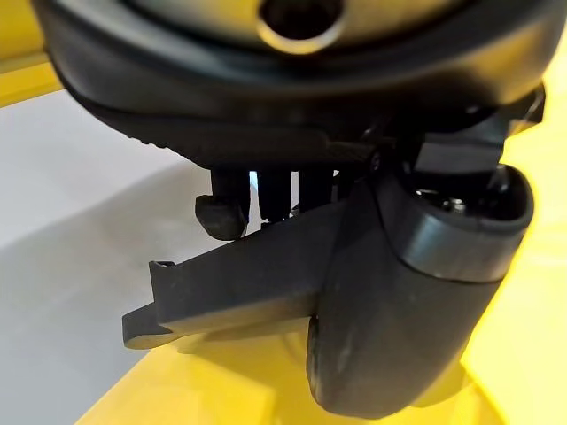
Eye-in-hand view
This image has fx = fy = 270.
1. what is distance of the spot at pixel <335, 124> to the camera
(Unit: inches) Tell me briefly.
2.2 inches or so.
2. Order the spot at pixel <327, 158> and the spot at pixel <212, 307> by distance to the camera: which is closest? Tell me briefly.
The spot at pixel <327, 158> is closest.
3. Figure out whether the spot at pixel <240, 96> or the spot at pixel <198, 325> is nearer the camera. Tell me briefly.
It looks like the spot at pixel <240, 96> is nearer.
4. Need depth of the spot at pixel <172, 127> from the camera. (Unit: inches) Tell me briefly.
The spot at pixel <172, 127> sits about 2.4 inches away.
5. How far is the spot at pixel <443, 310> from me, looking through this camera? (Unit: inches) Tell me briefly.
2.2 inches.
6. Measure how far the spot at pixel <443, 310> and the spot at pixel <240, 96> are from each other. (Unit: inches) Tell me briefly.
2.4 inches or so.
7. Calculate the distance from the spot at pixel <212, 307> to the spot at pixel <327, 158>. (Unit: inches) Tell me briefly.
I'd say 2.5 inches.
